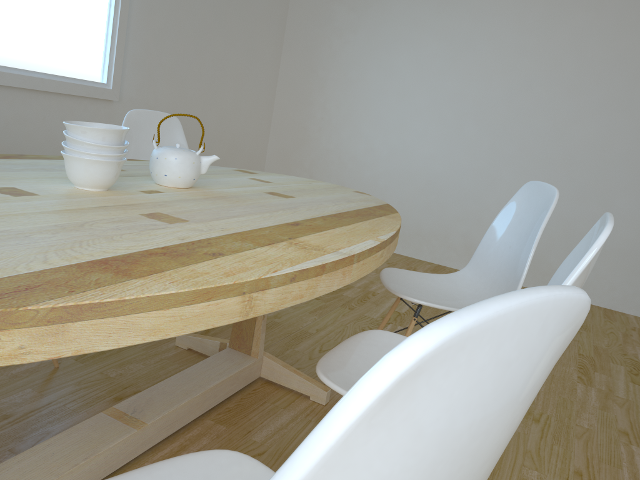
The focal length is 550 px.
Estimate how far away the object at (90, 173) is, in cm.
136.2
